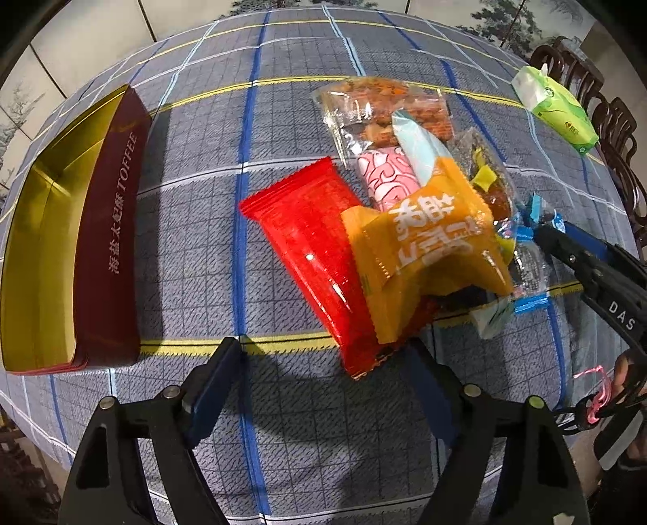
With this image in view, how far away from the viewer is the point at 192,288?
0.127 meters

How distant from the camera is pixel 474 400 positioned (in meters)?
0.063

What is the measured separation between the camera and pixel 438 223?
8.9cm

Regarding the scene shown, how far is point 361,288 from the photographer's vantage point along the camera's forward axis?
0.382 ft

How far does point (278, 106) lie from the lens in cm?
16.5

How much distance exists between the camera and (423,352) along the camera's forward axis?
0.097 meters

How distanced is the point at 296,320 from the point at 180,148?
16.1 cm

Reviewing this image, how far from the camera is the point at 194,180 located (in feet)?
0.478

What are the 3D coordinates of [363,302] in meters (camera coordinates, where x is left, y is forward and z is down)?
(-0.019, 0.115, 0.013)

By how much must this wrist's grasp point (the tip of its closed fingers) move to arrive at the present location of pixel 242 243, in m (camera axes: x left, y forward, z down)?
(0.045, 0.005, -0.052)

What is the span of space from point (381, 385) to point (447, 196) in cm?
9.6

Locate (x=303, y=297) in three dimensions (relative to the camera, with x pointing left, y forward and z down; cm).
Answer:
(1.0, 12.9, 1.2)

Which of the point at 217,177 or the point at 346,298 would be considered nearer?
the point at 346,298

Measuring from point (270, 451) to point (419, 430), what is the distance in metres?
0.082

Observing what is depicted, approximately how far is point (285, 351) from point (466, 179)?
119 millimetres

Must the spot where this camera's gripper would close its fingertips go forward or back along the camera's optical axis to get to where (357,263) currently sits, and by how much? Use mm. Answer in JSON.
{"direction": "back", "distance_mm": 21}

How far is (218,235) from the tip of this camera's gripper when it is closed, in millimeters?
84

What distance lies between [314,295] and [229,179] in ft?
0.316

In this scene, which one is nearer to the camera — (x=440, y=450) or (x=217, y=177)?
(x=440, y=450)

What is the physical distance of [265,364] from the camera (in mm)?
118

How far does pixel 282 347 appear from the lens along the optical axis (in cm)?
12.0

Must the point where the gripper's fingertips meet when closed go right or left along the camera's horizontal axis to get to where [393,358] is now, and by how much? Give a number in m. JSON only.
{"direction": "right", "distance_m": 0.037}

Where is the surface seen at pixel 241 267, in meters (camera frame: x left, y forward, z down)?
(0.044, 0.132, -0.004)

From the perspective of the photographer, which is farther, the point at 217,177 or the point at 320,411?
the point at 217,177

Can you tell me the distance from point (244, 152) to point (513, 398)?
24.8 cm
